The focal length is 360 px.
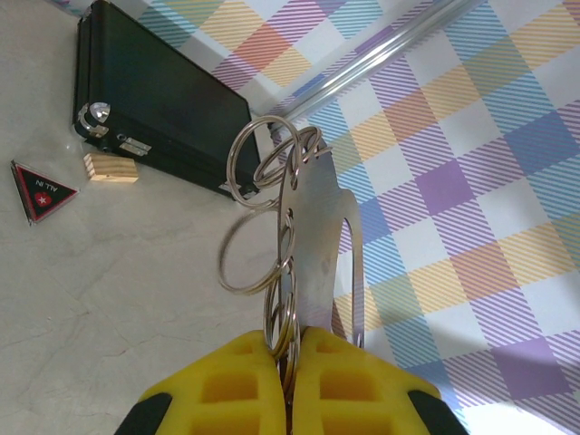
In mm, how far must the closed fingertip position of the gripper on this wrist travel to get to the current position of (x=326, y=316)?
16

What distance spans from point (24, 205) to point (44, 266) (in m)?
0.064

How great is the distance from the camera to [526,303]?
61.9 centimetres

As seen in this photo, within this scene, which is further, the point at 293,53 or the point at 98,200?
the point at 293,53

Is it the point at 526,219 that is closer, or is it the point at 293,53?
the point at 526,219

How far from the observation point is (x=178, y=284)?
18.02 inches

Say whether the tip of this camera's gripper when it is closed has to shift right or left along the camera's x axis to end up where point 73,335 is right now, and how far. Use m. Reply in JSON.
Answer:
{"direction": "left", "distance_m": 0.199}

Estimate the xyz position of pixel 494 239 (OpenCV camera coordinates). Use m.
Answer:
(0.389, 0.039, 0.655)

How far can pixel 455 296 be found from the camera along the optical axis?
68.0 centimetres

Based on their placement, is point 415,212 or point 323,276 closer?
point 323,276

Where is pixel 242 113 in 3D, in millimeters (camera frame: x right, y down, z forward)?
(-77, -191, 647)

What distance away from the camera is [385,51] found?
78.2cm

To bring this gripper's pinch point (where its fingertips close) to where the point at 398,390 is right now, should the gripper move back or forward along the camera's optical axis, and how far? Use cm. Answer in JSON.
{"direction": "back", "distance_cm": 3.0}

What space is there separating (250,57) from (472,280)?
2.028 feet

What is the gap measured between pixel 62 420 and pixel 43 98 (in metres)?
0.342

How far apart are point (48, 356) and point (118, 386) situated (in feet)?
0.236

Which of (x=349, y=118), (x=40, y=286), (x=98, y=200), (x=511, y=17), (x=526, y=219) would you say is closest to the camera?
(x=40, y=286)

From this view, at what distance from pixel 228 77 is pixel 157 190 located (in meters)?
0.374

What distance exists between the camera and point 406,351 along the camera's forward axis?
717mm

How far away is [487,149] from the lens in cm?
67.7

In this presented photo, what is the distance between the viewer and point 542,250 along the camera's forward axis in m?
0.614

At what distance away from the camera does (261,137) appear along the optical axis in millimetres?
826

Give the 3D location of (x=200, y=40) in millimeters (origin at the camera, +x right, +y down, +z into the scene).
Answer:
(-154, -326, 646)

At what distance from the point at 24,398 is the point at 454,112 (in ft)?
2.590

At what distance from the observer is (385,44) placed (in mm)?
781

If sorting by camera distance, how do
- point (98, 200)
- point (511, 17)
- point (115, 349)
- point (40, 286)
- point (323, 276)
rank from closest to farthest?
1. point (323, 276)
2. point (40, 286)
3. point (115, 349)
4. point (98, 200)
5. point (511, 17)

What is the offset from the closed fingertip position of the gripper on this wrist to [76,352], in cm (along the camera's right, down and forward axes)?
(-19.5, 9.0, 23.5)
